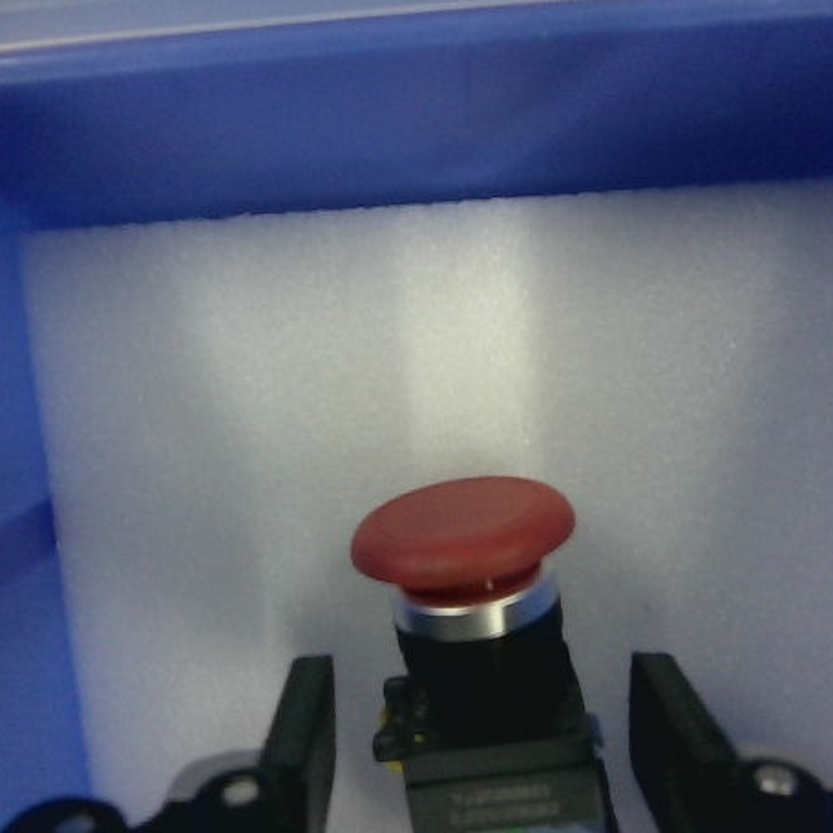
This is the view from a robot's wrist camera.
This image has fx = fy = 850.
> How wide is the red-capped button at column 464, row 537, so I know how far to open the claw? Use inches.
1.5 inches.
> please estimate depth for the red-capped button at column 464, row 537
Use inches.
5.6 inches.
